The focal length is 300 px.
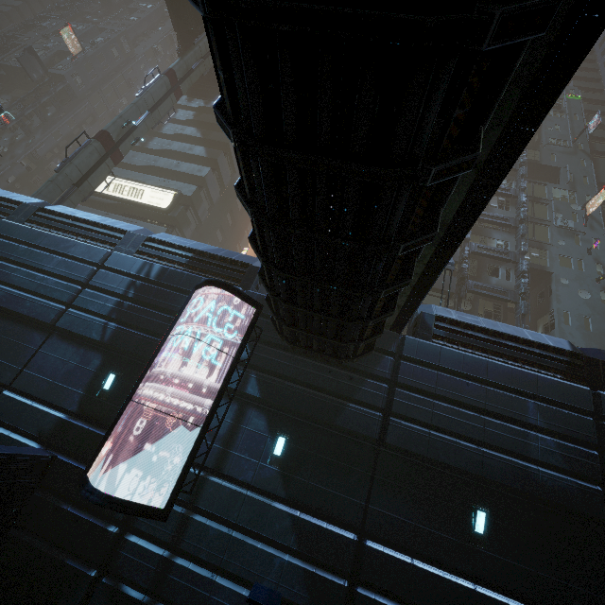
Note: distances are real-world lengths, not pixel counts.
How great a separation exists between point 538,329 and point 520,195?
1244 centimetres

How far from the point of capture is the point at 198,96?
37406mm

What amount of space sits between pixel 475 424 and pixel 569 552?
3.45m

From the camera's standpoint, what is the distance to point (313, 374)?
985cm

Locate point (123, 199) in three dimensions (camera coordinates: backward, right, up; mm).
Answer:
(-29875, -17692, 10129)

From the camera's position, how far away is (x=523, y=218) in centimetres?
2705

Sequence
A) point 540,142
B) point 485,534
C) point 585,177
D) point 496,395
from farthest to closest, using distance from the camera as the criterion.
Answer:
point 540,142
point 585,177
point 496,395
point 485,534

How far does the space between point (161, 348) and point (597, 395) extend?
13.9 meters

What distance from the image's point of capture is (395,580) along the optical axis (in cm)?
736

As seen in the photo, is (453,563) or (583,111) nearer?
(453,563)

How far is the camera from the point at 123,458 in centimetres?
878

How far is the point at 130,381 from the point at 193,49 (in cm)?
3064

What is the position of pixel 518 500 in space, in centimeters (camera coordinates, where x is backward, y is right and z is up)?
(-827, 590, -541)

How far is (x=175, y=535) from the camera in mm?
7891

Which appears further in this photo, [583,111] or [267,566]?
[583,111]

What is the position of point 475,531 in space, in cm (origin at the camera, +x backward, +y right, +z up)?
(-795, 453, -602)

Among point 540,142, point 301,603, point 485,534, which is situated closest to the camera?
point 301,603

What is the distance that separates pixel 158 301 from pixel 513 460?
12.5 metres

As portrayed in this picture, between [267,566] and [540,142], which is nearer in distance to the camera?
[267,566]

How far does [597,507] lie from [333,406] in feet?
24.0

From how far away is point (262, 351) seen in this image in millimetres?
10273

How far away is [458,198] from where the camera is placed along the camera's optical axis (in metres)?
5.67

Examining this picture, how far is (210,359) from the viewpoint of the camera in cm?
1051
